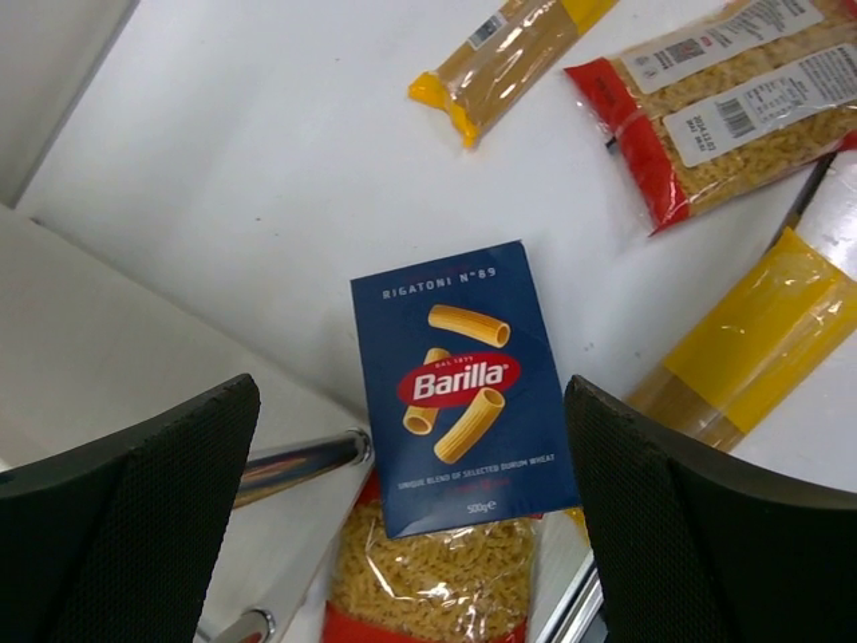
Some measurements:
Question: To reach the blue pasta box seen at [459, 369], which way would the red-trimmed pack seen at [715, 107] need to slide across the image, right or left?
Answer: left

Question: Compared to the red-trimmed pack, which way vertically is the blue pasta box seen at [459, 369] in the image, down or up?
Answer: down

